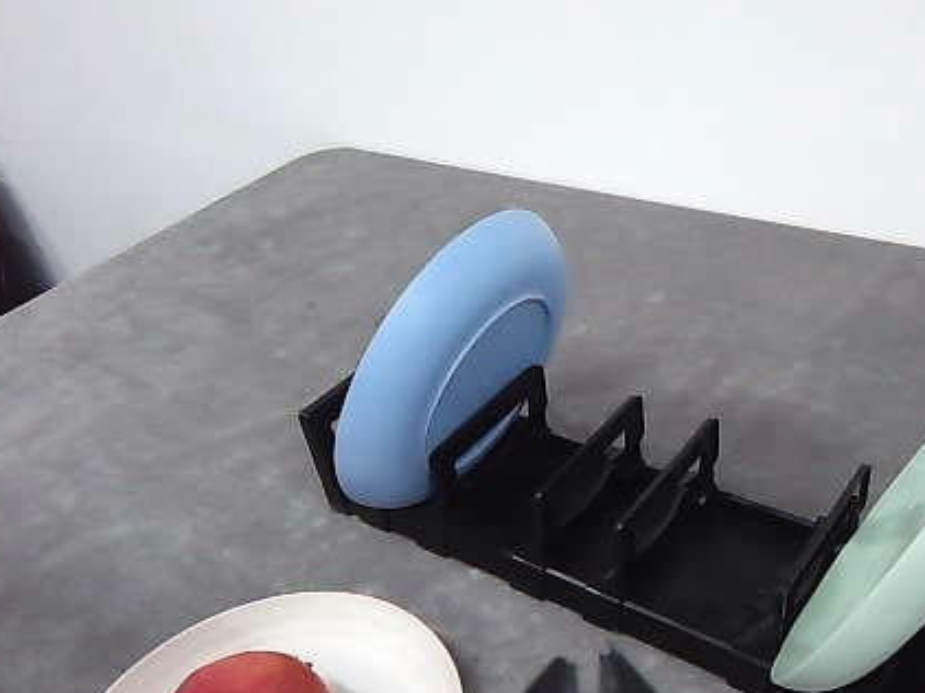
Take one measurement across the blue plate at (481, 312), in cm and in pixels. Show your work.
Real size ≈ 18.6 cm
Edges: (338, 480), (554, 236)
Size in the image = √((554 − 338)² + (480 − 236)²) = 326 px
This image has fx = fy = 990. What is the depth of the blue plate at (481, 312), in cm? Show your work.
Distance = focal length × real size ÷ size in the image = 990 × 18.6 ÷ 326 = 56.5 cm
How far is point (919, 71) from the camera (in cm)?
76.2
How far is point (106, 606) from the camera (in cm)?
60.8
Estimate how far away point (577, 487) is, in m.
0.587
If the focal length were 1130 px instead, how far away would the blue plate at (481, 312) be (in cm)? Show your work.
Distance = focal length × real size ÷ size in the image = 1130 × 18.6 ÷ 326 = 64.5 cm
